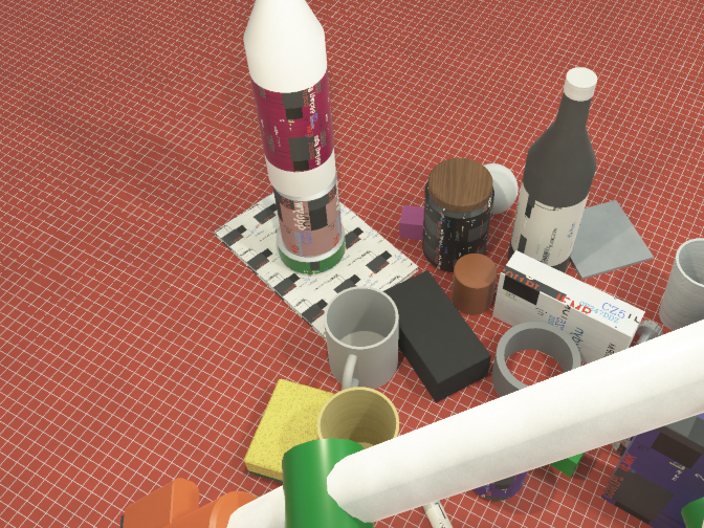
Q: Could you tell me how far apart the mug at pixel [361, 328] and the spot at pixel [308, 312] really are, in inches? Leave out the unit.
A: 2.7
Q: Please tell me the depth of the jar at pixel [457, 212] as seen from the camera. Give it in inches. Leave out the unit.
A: 35.8
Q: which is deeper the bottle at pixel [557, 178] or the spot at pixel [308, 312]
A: spot at pixel [308, 312]
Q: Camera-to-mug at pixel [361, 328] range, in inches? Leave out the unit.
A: 37.4
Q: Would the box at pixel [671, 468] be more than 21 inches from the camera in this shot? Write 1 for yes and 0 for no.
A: 1
